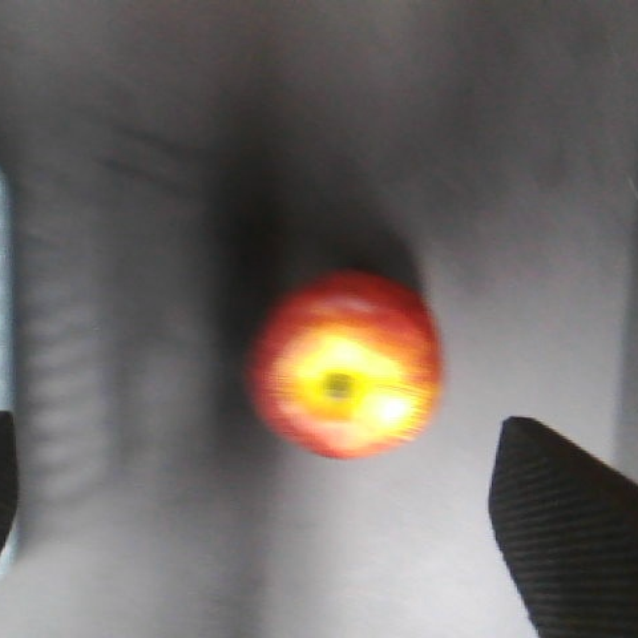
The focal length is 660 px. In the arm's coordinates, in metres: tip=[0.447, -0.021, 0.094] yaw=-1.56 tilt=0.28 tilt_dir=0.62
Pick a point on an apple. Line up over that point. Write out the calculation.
Apple: at (346, 358)
Spot straight below the gripper: (316, 337)
Offset right in the image ~ 0.011 m
Offset up in the image ~ -0.007 m
Image right, in the arm's axes = (cos(yaw), sin(yaw)) = (cos(-1.56), sin(-1.56)) = (0.011, -1.000)
Image up, in the arm's axes = (-sin(yaw), cos(yaw)) = (1.000, 0.011)
Move = offset right * image right + offset up * image up = 0.011 * (0.011, -1.000) + (-0.007) * (1.000, 0.011) = (-0.007, -0.011) m
Target = tip + move = (0.447, -0.021) + (-0.007, -0.011) = (0.440, -0.032) m
Distance to move = sqrt((-0.007)**2 + (-0.011)**2) = 0.013 m
Already lined up (within 0.02 m)? 0.013 < 0.02, so yes
